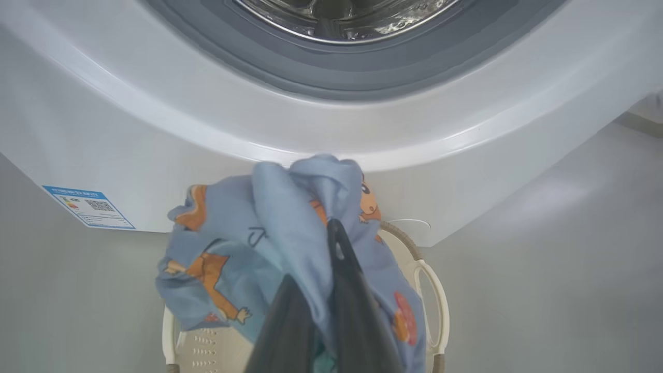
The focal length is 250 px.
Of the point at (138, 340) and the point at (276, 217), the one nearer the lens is the point at (276, 217).
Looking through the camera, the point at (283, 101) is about 223 mm away.
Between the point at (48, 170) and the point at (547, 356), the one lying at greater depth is the point at (547, 356).
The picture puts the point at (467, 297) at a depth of 497 mm.
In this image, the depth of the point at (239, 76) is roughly 201 mm.
